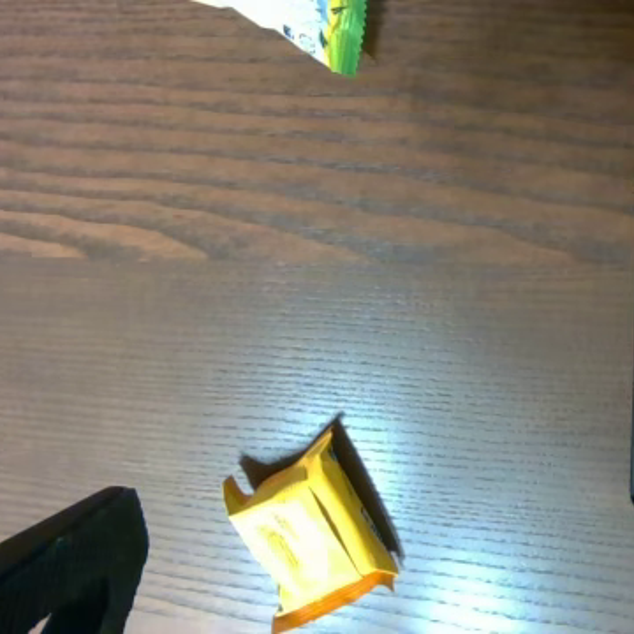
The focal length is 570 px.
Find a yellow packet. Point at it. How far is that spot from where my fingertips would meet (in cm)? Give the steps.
Where the fingertips would meet: at (396, 519), depth ≈ 9.5 cm
Yellow packet: at (305, 529), depth ≈ 24.2 cm
Forward = object depth − fingertip depth = 24.2 − 9.5 = 14.7 cm
Right of the fingertips ≈ -4.0 cm
Down from the fingertips ≈ 5.6 cm
Straight-line distance = √(forward² + right² + down²) = √(14.7² + (-4.0)² + 5.6²) = 16.2 cm
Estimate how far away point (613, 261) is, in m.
0.238
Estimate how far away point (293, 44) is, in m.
0.240
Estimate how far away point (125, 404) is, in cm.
27.3
